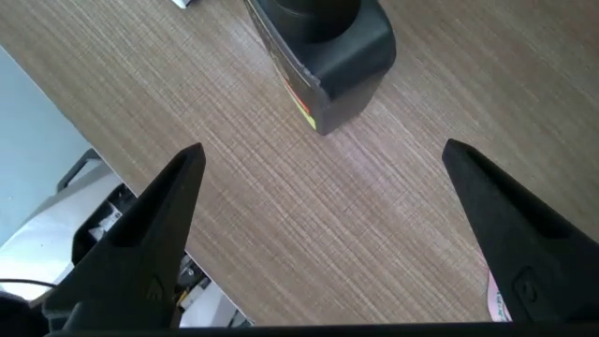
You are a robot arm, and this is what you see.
- the spot at (x=571, y=42) observed depth: 18.9 centimeters
- the spot at (x=93, y=101) camera distance: 20.2 centimeters
- range the spot at (x=211, y=160) to the spot at (x=316, y=256): 8.9 centimeters
- the spot at (x=316, y=256) z-depth: 18.7 centimeters
